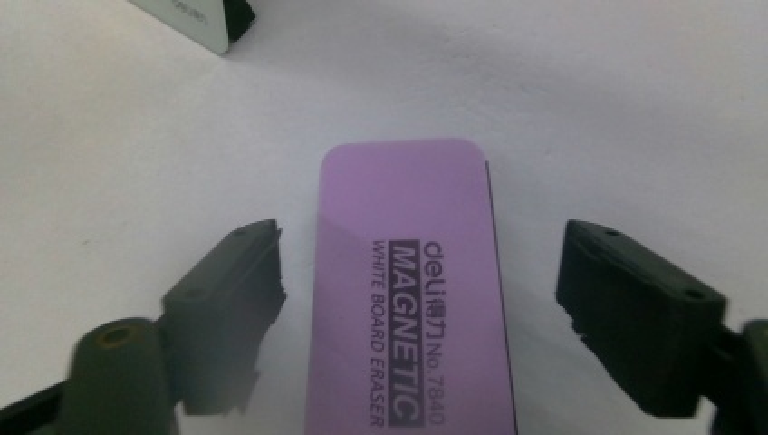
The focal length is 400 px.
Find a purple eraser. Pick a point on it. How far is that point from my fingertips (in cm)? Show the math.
Where the fingertips would meet: pixel (414, 240), depth ≈ 11.2 cm
Purple eraser: pixel (408, 365), depth ≈ 9.9 cm
Ahead = object depth - fingertip depth = 9.9 - 11.2 = -1.3 cm
Right of the fingertips ≈ -0.3 cm
Down from the fingertips ≈ 3.1 cm
Total distance = sqrt(ahead^2 + right^2 + down^2) = sqrt((-1.3)^2 + (-0.3)^2 + 3.1^2) = 3.4 cm
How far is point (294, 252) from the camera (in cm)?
14.1
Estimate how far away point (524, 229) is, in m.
0.138
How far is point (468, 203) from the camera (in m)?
0.113
